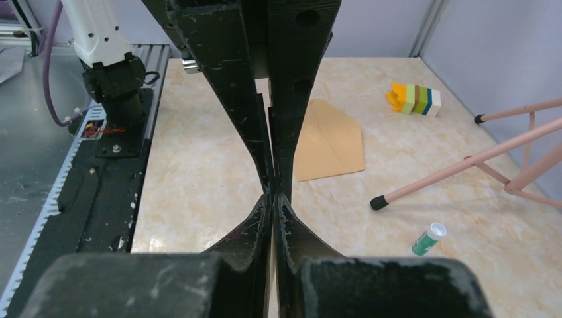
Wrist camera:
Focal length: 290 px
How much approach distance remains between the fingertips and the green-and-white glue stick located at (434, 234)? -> Around 0.079 metres forward.
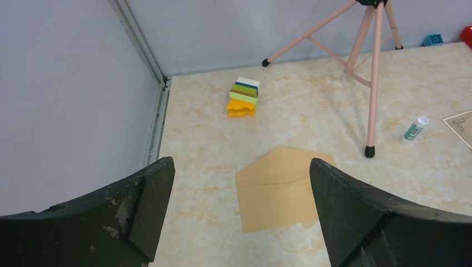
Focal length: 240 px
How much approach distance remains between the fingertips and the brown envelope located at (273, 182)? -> Around 0.171 metres forward.
